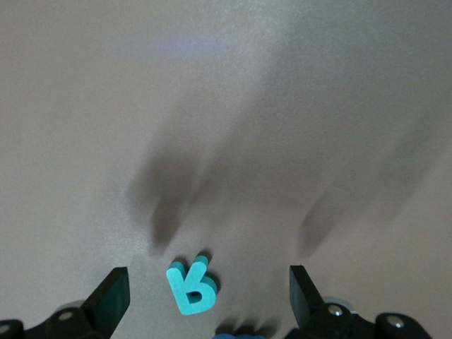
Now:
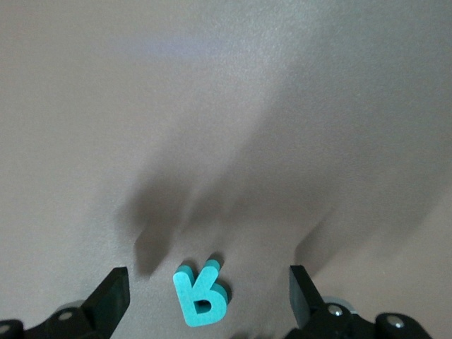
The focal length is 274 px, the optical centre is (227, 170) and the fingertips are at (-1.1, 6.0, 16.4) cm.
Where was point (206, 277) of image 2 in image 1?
[196, 271]
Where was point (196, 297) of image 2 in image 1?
[188, 289]
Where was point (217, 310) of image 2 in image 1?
[207, 300]
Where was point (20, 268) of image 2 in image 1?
[27, 270]
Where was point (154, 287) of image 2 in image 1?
[150, 282]
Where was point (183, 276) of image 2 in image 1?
[176, 271]
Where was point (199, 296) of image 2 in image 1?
[191, 288]
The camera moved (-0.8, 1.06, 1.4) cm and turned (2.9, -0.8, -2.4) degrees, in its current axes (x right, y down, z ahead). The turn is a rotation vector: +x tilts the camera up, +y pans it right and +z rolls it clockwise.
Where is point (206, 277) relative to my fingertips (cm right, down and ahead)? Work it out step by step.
Same point in image 1: (196, 271)
Lens distortion: small, but there's too little parallax to triangulate reliably
Estimated depth ≈ 14.6 cm
Right of the camera = (x - centre x) * depth / focal length = (206 - 227) * 14.6 / 274 = -1.1 cm
Down from the camera = (y - centre y) * depth / focal length = (277 - 170) * 14.6 / 274 = 5.7 cm
Offset = (right, down, depth) - fingertips = (-1.1, 5.7, 14.6) - (-1.1, 6.0, 16.4) = (0.0, -0.3, -1.8) cm
Between the fingers? yes
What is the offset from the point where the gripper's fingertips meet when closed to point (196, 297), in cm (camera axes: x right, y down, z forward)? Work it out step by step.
Same point in image 1: (188, 289)
Lens distortion: small, but there's too little parallax to triangulate reliably
Estimated depth ≈ 14.8 cm
Right of the camera = (x - centre x) * depth / focal length = (196 - 227) * 14.8 / 274 = -1.7 cm
Down from the camera = (y - centre y) * depth / focal length = (297 - 170) * 14.8 / 274 = 6.9 cm
Offset = (right, down, depth) - fingertips = (-1.7, 6.9, 14.8) - (-1.1, 6.0, 16.4) = (-0.6, 0.9, -1.6) cm
Between the fingers? yes
